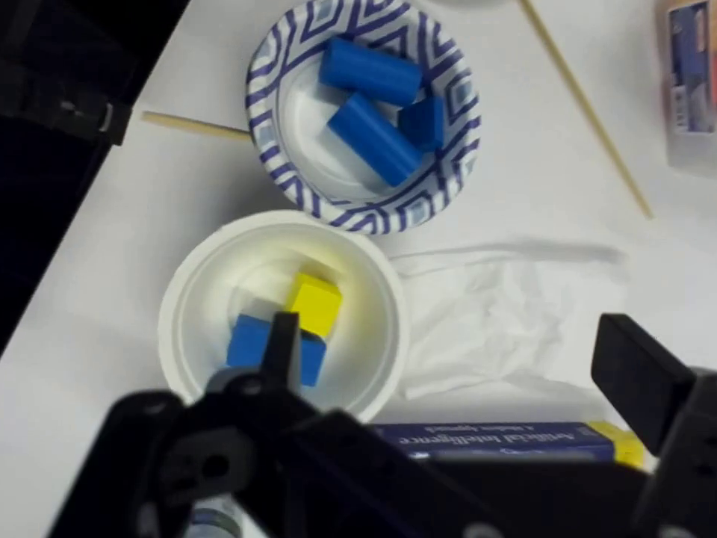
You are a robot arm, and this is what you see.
### Is the small yellow block at 313,301 too wide to grasp if the fingers open to 50 millimetres? Return a boolean.
False

### How far should the small yellow block at 313,301 move left/right, up/down and forward/back, in the camera's frame, to reach where the white bowl at 234,277 is? Answer in millimeters.
Left 54 millimetres, up 17 millimetres, back 3 millimetres.

### The patterned bowl at 326,180 won't move. To reach it, does the white bowl at 234,277 go up or down in the image?
Up.

